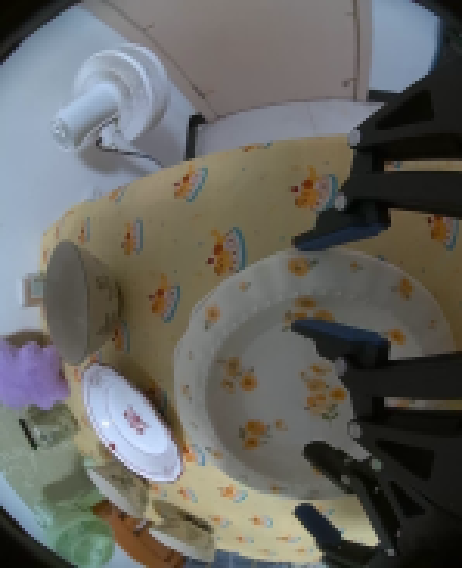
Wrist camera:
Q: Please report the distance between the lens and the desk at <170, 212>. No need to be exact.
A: 20 centimetres
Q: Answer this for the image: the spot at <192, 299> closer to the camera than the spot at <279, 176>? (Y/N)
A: N
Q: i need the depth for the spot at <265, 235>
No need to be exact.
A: 17 centimetres
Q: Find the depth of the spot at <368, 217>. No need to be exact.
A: 7 centimetres
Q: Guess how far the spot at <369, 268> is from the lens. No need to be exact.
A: 10 centimetres
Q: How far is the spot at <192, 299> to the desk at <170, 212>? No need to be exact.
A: 9 centimetres
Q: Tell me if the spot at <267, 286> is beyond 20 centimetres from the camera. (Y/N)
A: N
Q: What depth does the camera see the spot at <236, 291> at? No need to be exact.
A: 13 centimetres
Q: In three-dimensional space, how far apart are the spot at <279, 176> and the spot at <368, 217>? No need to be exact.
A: 11 centimetres
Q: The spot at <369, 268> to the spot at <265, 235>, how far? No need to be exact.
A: 9 centimetres
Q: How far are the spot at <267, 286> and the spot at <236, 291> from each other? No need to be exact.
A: 2 centimetres
